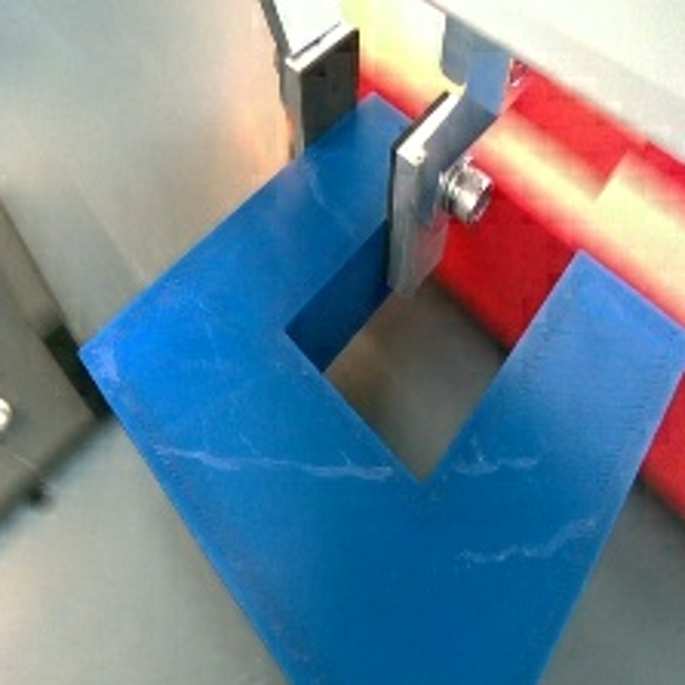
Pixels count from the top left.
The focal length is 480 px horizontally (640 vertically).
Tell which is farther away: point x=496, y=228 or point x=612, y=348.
Point x=496, y=228
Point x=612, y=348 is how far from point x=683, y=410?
0.052 m
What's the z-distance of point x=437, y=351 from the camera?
0.186 m
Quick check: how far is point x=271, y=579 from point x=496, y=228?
0.116 m
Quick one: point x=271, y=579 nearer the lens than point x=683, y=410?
Yes
